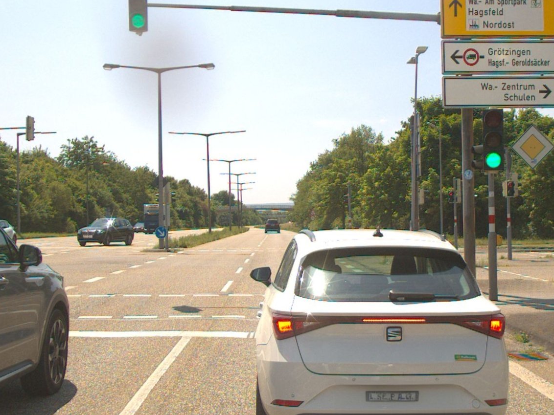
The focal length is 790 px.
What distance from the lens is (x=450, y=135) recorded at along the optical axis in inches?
2403

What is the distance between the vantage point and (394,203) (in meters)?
64.0

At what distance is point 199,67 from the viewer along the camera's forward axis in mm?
40770

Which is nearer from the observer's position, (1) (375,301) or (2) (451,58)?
(1) (375,301)

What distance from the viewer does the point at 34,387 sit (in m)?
6.85

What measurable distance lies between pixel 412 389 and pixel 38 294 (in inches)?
125

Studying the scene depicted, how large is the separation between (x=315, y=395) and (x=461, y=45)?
13.5 meters

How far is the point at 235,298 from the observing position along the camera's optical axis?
15664 millimetres

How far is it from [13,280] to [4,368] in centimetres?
62

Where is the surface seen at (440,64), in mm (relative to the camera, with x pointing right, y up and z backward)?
(3495, 2917, -16834)

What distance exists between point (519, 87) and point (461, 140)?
4472cm

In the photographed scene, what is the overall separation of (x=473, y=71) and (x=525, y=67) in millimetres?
1140

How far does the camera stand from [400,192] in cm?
6361

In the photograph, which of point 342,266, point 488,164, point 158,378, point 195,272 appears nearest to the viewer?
point 342,266

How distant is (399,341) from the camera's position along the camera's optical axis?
470 centimetres

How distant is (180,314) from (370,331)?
29.0 ft

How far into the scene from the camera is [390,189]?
2521 inches

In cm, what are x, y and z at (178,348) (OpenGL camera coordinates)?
(-117, -160, -944)

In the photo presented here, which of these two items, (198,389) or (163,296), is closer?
(198,389)

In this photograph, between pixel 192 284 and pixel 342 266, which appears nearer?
pixel 342 266

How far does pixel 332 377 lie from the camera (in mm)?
4664

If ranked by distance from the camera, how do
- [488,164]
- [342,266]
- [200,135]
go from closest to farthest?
[342,266] < [488,164] < [200,135]

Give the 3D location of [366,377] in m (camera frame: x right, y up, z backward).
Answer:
(0.53, -0.96, -4.66)
